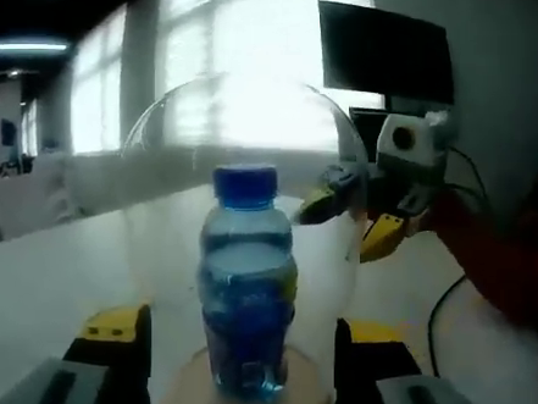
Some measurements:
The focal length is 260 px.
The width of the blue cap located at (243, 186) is 1.0 inches.
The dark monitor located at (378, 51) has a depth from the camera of 31.0 inches.
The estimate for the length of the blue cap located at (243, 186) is 1.5 inches.
